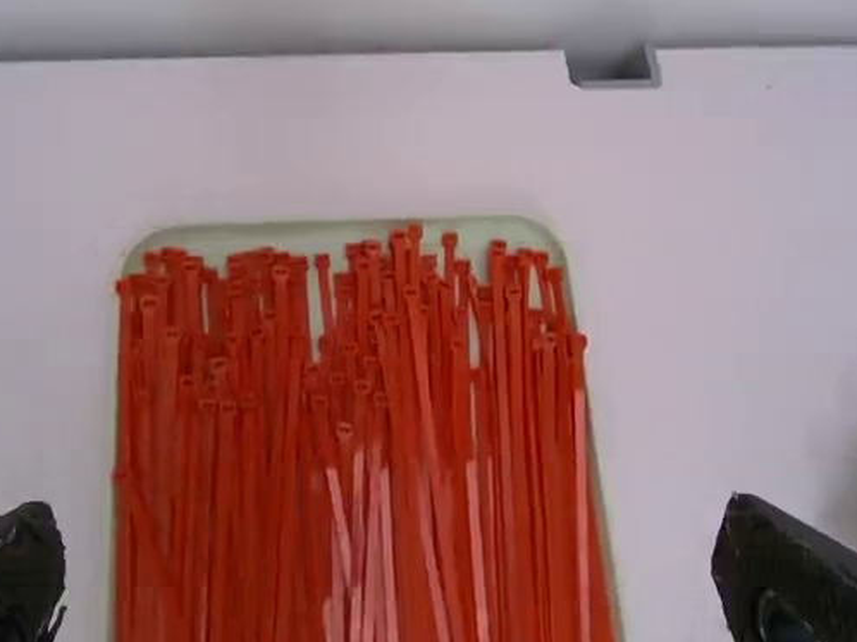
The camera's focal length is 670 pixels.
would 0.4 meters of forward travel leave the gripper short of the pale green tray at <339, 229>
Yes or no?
No

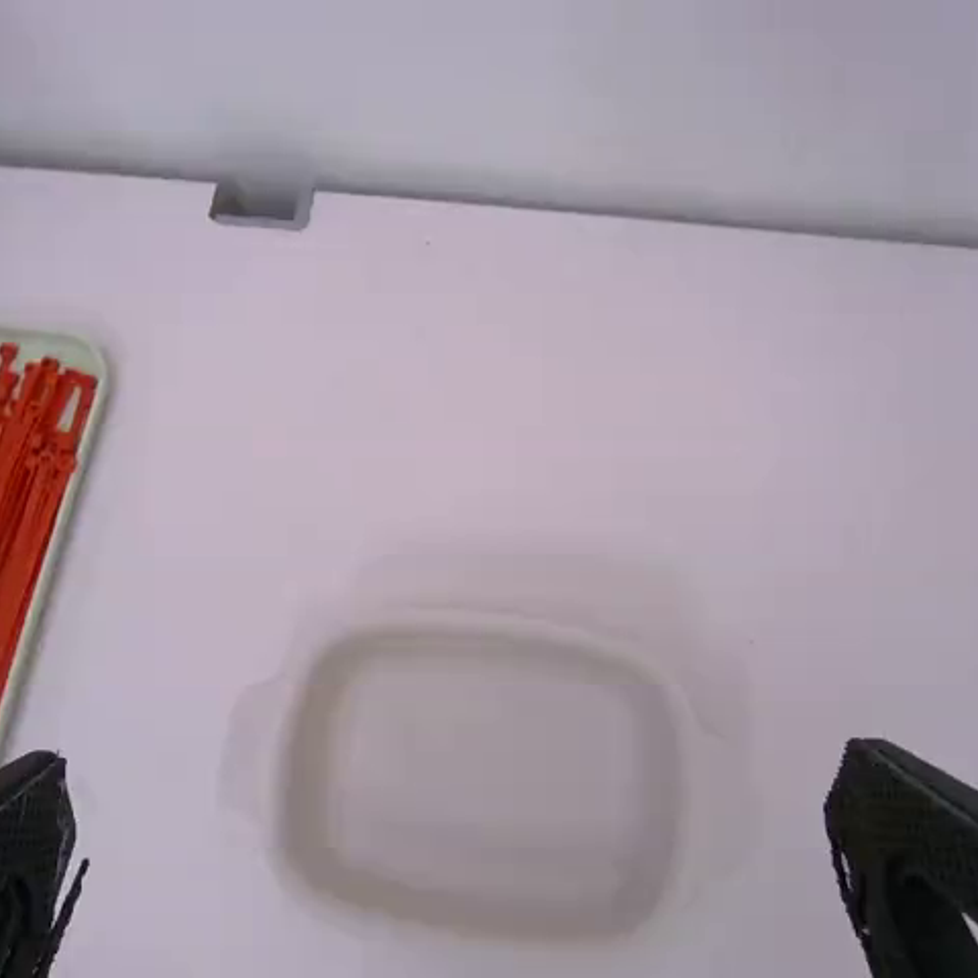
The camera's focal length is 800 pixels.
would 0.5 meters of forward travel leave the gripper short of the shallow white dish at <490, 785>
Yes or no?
No

